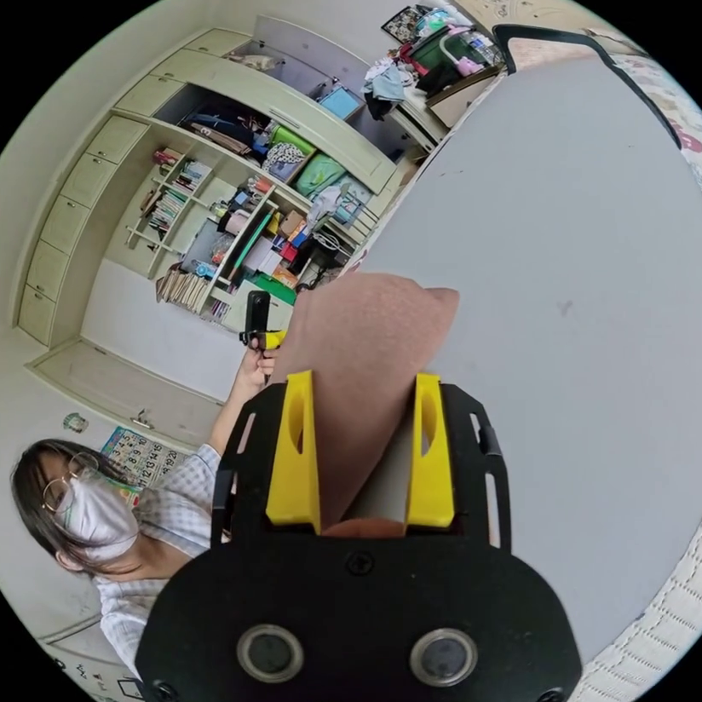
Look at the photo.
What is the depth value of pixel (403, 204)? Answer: 388 mm.
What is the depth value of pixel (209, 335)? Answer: 2440 mm.
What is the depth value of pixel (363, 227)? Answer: 2151 mm.
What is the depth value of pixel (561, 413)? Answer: 85 mm.
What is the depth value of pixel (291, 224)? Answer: 2000 mm.
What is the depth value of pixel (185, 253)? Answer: 2005 mm.
